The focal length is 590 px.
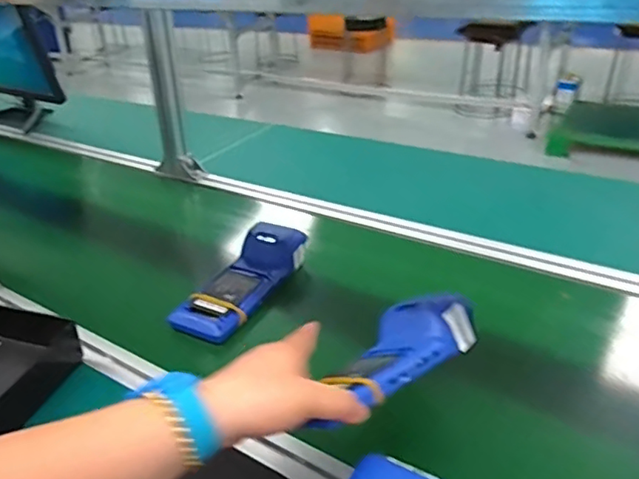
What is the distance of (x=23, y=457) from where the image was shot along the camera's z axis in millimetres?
339

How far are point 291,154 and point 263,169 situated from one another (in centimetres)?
7.3

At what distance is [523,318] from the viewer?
75.5cm

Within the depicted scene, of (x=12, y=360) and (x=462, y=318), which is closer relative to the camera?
(x=462, y=318)

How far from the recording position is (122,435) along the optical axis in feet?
1.190

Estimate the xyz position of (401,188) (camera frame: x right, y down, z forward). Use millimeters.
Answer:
(155, -101, 1183)

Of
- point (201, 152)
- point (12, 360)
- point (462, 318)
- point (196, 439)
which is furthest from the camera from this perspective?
point (201, 152)

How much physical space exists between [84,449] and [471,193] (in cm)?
90.2

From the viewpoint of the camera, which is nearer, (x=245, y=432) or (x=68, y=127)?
(x=245, y=432)

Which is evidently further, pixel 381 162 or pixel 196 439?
pixel 381 162

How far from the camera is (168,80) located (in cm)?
102.9

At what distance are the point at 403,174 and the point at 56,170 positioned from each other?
2.645ft

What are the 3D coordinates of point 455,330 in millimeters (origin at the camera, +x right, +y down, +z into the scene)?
(123, 84, 562)

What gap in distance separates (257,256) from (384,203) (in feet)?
1.541

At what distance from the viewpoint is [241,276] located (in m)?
0.768

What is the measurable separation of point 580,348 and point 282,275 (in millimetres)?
358

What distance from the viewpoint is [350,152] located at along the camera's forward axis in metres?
1.232

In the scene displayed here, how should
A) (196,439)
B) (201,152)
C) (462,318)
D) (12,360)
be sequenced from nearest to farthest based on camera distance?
(196,439), (462,318), (12,360), (201,152)

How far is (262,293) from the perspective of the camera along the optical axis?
2.456 feet

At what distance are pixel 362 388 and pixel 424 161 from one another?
2.510 ft

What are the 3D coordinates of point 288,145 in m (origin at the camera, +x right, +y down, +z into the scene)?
(-0.070, -0.203, 1.273)

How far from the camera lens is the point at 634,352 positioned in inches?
26.29

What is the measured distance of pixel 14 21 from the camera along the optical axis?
167.9 cm
